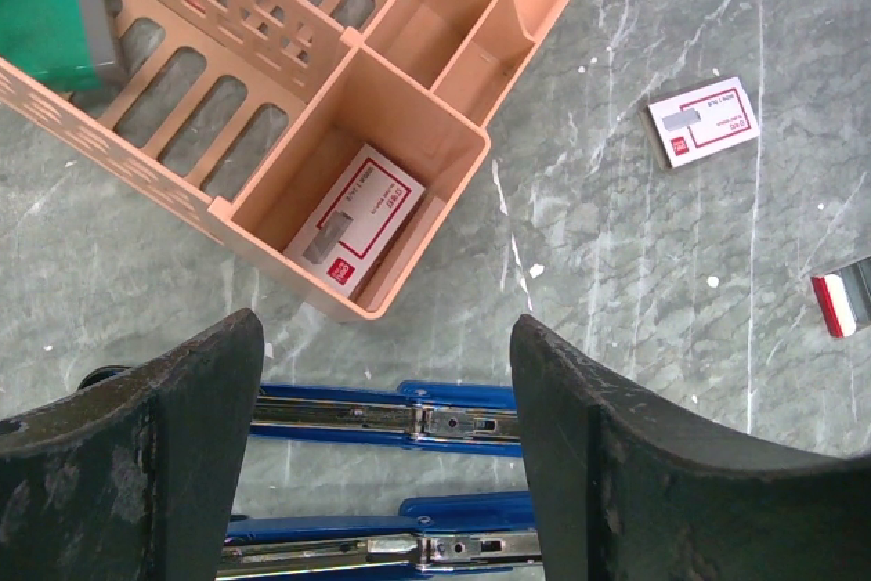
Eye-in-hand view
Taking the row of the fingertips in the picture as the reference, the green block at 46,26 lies above it.
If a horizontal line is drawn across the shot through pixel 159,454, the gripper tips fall above it.
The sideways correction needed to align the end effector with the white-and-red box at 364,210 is 1.7cm left.
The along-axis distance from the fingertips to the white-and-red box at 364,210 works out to 11.6cm.
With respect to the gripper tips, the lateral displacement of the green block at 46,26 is 15.2cm left.
